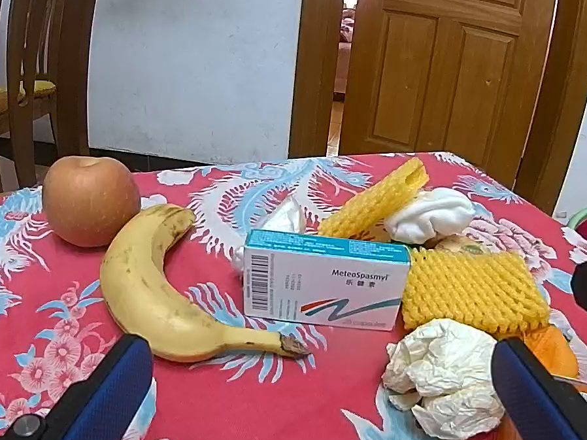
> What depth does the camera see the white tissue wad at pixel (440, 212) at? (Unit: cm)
26.2 cm
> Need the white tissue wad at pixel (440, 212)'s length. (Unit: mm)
62 mm
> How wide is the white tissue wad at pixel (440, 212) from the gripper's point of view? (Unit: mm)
33 mm
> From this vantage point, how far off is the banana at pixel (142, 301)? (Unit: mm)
184 mm
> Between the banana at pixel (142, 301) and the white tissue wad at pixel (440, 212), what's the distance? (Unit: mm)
192 mm
